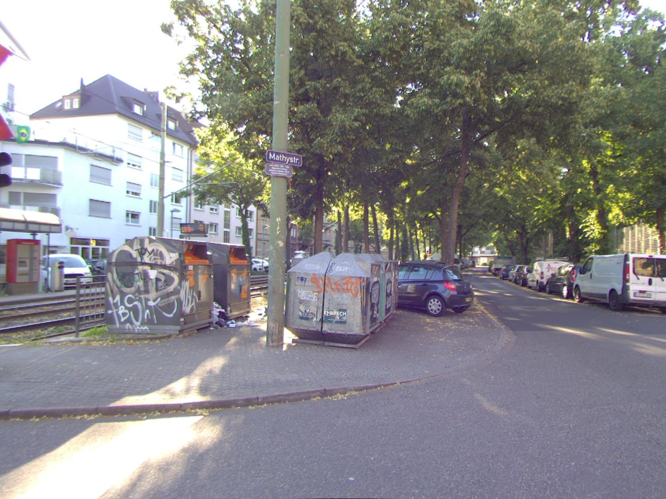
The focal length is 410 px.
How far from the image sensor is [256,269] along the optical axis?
3441 cm

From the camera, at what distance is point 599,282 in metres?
14.8

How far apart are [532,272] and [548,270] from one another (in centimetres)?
310

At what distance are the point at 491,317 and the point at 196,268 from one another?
810cm

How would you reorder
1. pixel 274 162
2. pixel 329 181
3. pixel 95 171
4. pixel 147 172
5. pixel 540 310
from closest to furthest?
1. pixel 274 162
2. pixel 540 310
3. pixel 329 181
4. pixel 95 171
5. pixel 147 172

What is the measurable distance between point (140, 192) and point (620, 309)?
42.6 m

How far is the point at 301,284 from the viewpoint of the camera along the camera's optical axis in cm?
727

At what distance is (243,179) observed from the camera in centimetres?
3325

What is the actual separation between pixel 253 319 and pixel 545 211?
31.1 metres

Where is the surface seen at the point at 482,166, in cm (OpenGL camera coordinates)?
(750, 403, -2036)

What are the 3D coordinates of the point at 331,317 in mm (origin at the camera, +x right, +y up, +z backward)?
(-25, -1134, -7060)

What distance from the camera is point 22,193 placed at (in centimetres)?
3409

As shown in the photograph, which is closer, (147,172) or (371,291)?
(371,291)

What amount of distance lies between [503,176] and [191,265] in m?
19.4

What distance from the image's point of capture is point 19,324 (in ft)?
31.1

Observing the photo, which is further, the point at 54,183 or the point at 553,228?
the point at 553,228

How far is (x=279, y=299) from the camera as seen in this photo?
728 cm

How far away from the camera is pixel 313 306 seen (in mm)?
7206

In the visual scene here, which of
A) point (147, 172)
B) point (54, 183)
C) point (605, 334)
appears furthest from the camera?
point (147, 172)

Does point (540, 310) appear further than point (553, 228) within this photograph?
No

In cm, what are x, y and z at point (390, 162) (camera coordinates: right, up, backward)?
(177, 257, -1258)

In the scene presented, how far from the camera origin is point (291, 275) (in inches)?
288

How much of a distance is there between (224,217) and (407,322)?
5200cm
